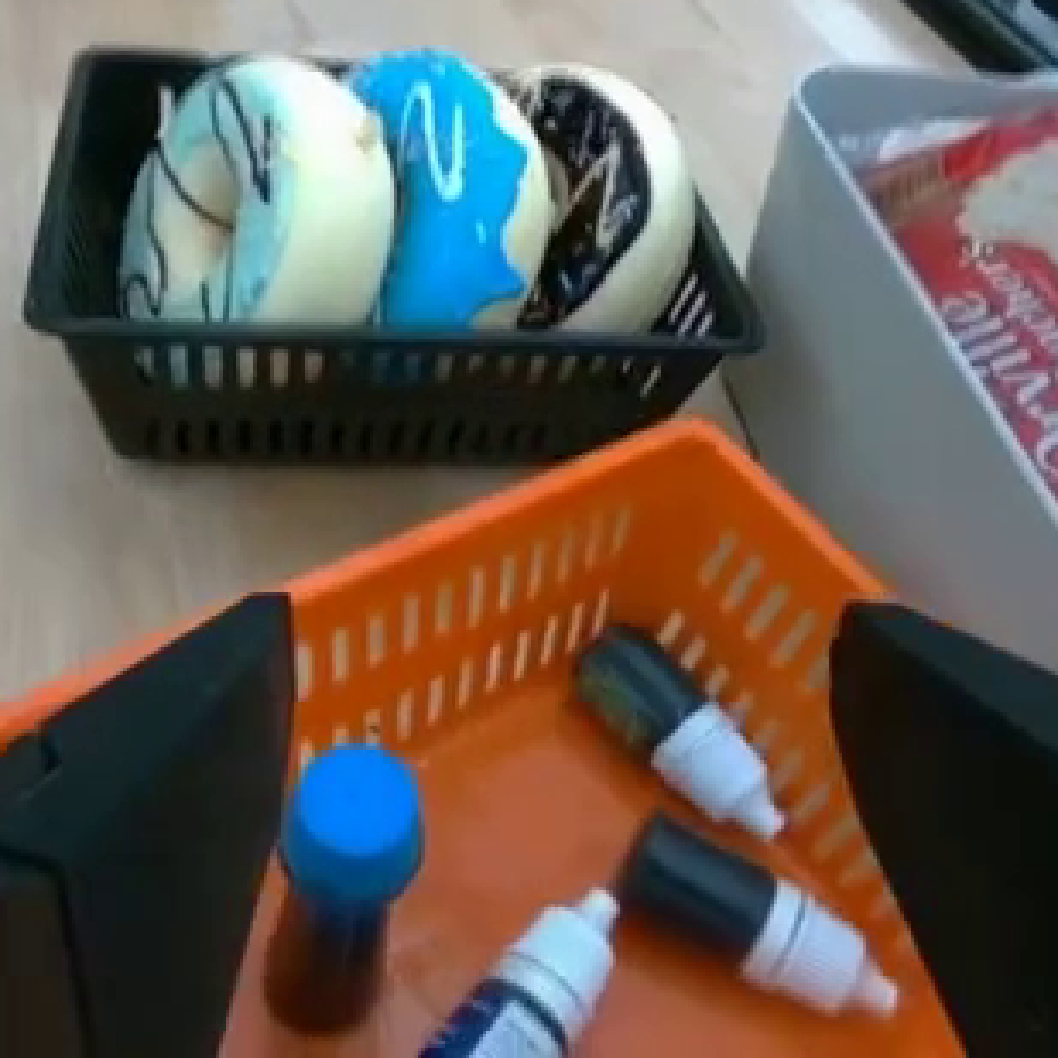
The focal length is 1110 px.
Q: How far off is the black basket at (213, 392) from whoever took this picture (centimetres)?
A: Depth: 22.8 cm.
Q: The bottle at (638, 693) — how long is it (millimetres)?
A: Approximately 47 mm.
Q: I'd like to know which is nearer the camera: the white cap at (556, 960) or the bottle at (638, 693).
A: That's the white cap.
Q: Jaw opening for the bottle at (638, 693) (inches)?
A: I'd estimate 0.6 in.
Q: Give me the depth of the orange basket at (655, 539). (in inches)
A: That's 8.4 in.
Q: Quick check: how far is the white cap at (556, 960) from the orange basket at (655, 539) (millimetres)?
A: Just about 78 mm.
